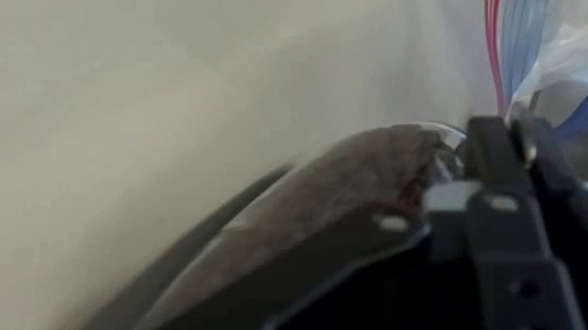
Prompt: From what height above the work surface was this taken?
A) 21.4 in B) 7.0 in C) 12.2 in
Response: B

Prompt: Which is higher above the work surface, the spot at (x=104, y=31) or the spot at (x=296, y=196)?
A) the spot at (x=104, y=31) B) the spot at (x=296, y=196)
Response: B

